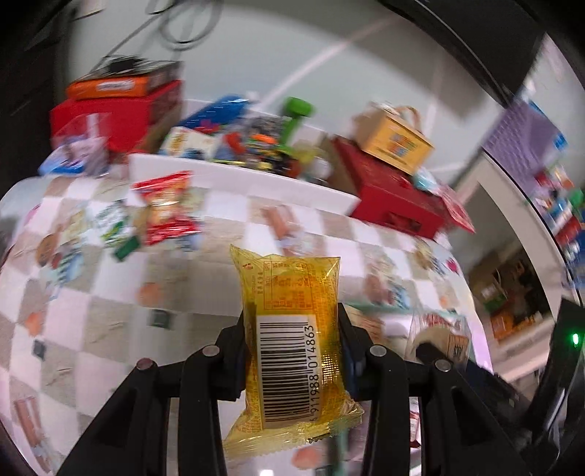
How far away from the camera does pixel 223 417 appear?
0.165m

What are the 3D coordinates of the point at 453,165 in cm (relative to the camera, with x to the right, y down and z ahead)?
(64.5, -34.3, 67.8)

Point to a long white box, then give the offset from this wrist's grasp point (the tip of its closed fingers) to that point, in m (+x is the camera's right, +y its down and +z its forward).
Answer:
(238,179), offset (-0.084, -0.148, 0.206)

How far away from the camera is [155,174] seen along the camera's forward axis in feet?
0.983

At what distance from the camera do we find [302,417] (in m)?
0.082

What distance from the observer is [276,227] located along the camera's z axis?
1.066 ft

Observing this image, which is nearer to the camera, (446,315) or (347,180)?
(446,315)

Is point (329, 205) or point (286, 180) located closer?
point (286, 180)

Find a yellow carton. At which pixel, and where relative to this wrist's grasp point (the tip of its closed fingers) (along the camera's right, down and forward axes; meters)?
(395, 143), offset (0.287, -0.334, 0.392)

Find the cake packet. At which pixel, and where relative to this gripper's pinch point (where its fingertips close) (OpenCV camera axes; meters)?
[439, 330], offset (0.129, 0.034, 0.027)

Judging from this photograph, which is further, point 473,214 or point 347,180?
point 473,214

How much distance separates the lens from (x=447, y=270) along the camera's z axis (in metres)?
0.451

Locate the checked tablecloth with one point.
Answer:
(91,311)

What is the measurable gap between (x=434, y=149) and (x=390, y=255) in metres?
0.555

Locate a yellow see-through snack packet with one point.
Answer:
[285,278]

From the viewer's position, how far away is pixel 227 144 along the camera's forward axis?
44.2 cm

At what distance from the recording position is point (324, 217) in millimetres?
378

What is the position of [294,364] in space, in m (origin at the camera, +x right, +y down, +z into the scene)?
(0.001, 0.051, 0.093)

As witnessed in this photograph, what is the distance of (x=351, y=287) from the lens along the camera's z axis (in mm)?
320

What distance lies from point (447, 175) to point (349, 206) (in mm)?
647

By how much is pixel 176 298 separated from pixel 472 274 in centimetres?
200.4

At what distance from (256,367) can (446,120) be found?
2.812 feet
